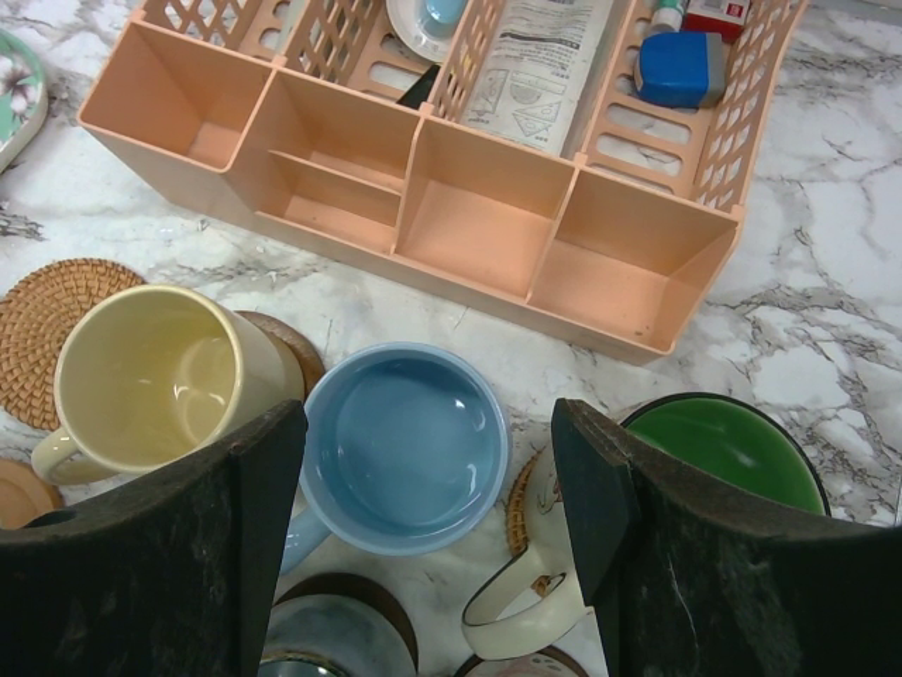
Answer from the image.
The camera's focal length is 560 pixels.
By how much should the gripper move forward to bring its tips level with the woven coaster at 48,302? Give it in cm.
15.6 cm.
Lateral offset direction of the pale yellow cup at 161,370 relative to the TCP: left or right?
Left.
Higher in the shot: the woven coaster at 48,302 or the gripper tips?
The woven coaster at 48,302.
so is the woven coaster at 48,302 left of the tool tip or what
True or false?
True.
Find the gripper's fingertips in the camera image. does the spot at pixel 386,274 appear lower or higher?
Higher.
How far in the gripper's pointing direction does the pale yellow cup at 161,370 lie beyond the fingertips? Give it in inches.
4.0 in.
